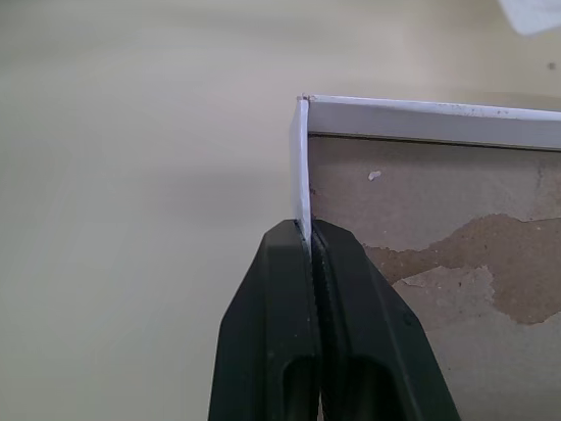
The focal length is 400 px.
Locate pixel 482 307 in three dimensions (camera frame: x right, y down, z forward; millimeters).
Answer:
(57, 27, 116)

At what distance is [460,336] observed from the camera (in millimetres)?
115

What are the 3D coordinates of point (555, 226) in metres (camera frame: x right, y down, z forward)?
(0.084, 0.005, 0.125)

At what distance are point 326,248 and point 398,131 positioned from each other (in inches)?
1.98

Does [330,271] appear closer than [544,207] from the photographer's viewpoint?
Yes

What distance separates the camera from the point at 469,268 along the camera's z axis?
11.5cm

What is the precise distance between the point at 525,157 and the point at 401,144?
4.3 centimetres

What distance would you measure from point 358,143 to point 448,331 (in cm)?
5.8

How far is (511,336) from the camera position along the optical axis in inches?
4.63

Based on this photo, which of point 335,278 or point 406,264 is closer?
point 335,278

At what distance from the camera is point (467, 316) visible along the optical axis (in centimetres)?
11.5

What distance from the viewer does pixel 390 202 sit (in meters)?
0.12

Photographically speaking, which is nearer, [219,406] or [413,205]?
[219,406]

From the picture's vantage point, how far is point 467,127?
0.11m

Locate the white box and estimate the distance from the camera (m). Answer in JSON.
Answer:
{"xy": [303, 155], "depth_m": 0.091}

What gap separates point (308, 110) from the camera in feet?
0.33

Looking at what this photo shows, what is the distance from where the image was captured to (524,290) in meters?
0.12
